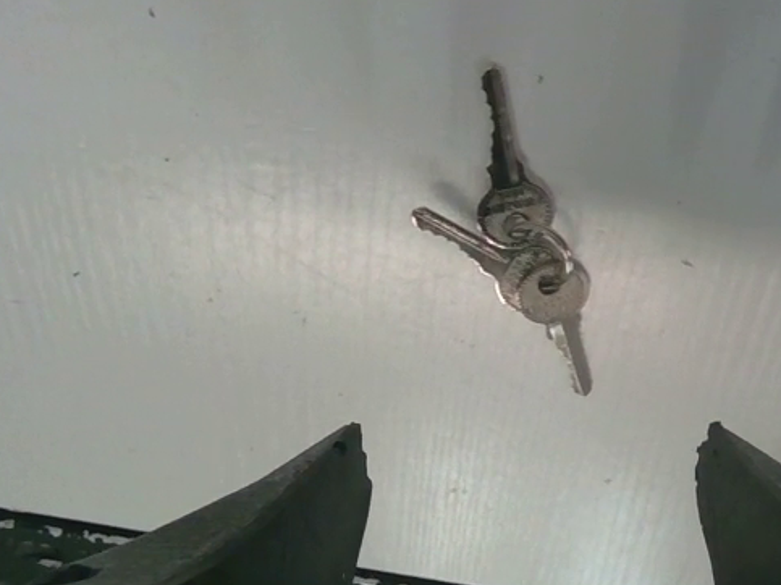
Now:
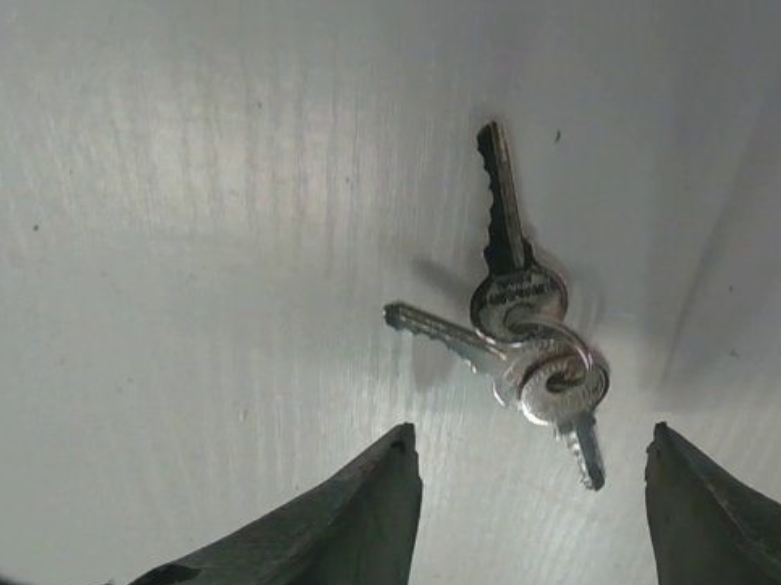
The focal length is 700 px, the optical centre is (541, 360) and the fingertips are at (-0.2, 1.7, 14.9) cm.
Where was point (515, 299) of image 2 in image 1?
[511, 209]
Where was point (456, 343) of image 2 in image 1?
[467, 246]
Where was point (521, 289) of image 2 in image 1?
[516, 201]
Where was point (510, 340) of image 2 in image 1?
[508, 244]
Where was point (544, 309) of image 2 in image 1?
[534, 218]
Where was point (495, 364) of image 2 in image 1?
[497, 266]
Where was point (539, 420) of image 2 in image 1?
[533, 320]
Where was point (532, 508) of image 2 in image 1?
[533, 413]
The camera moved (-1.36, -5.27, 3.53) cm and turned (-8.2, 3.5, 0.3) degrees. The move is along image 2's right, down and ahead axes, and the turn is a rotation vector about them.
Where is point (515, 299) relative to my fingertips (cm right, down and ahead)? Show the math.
Same point in image 1: (511, 209)
Lens distortion: small
Without the rotation = (511, 209) rotated by (8.2, -3.5, -0.3) degrees = (465, 99)
Shift in y = 99 - 299 = -200 px
Pixels from centre = 99 - 360 = -261 px
Depth = (focal length * move down - pixels from centre * move ahead) / shift = (700 * (-5.27) - (-261) * 3.53) / (-200) = (-3689 - (-921.33)) / (-200) = -2767.67 / (-200) = 13.8 cm
Right of the camera = (x - centre x) * depth / focal length = (515 - 541) * 13.8 / 700 = -0.5 cm
Down from the camera = (y - centre y) * depth / focal length = (299 - 360) * 13.8 / 700 = -1.2 cm
Offset = (right, down, depth) - fingertips = (-0.5, -1.2, 13.8) - (-0.2, 1.7, 14.9) = (-0.3, -2.9, -1.1) cm
Would the fingertips close on that exact spot? no
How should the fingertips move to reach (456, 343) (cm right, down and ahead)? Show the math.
Same point in image 1: (467, 246)
Lens distortion: small
Without the rotation = (467, 246) rotated by (8.2, -3.5, -0.3) degrees = (419, 139)
Shift in y = 139 - 343 = -204 px
Pixels from centre = 139 - 360 = -221 px
Depth = (focal length * move down - pixels from centre * move ahead) / shift = (700 * (-5.27) - (-221) * 3.53) / (-204) = (-3689 - (-780.13)) / (-204) = -2908.87 / (-204) = 14.3 cm
Right of the camera = (x - centre x) * depth / focal length = (456 - 541) * 14.3 / 700 = -1.7 cm
Down from the camera = (y - centre y) * depth / focal length = (343 - 360) * 14.3 / 700 = -0.3 cm
Offset = (right, down, depth) - fingertips = (-1.7, -0.3, 14.3) - (-0.2, 1.7, 14.9) = (-1.5, -2.0, -0.6) cm
Would the fingertips close on that exact spot? maybe
